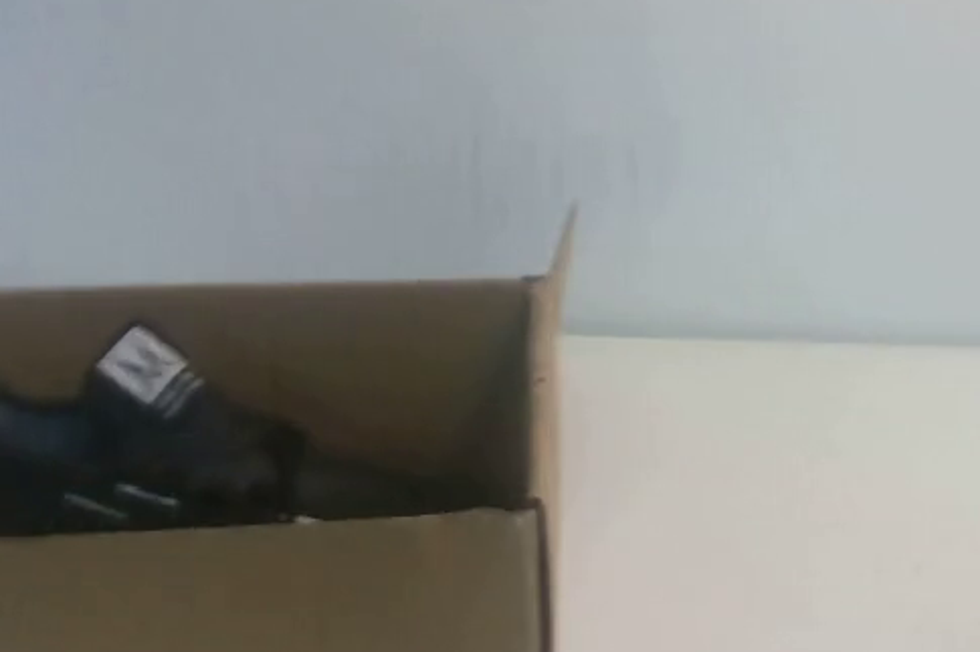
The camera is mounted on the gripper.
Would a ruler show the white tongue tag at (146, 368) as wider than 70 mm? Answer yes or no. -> No.
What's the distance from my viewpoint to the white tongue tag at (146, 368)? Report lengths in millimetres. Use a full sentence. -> The white tongue tag at (146, 368) sits 520 mm from the camera.
